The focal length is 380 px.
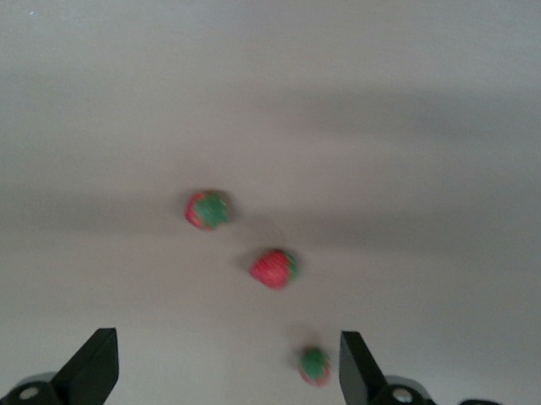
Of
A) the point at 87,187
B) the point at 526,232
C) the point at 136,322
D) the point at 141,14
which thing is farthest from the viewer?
the point at 136,322

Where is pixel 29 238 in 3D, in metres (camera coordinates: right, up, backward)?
(-0.209, -0.031, -0.318)

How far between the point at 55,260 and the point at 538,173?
0.410 meters

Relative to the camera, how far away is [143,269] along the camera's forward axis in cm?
33.2

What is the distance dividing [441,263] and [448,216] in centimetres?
4.6

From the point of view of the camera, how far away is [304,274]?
33.7cm

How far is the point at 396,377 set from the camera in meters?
0.376

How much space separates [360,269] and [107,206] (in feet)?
0.732

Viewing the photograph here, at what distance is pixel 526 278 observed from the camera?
0.340 m

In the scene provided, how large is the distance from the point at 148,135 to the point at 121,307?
168 mm

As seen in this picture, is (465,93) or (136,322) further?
(136,322)

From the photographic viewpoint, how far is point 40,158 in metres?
0.292

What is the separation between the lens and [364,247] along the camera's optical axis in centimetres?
32.7

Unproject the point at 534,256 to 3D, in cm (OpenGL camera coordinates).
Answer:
(22.8, -4.6, -33.2)

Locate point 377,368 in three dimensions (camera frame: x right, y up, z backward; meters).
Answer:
(0.034, -0.053, -0.121)

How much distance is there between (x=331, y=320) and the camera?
356 millimetres

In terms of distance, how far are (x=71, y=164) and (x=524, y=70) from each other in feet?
1.137

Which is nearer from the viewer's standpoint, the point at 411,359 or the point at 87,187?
the point at 87,187

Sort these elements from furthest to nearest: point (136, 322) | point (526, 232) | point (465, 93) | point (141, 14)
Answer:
point (136, 322), point (526, 232), point (465, 93), point (141, 14)

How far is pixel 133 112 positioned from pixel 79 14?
7.4 cm

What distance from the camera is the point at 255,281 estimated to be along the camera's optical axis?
1.111 ft

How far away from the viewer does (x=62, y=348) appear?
36.5 cm

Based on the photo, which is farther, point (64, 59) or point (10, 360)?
point (10, 360)
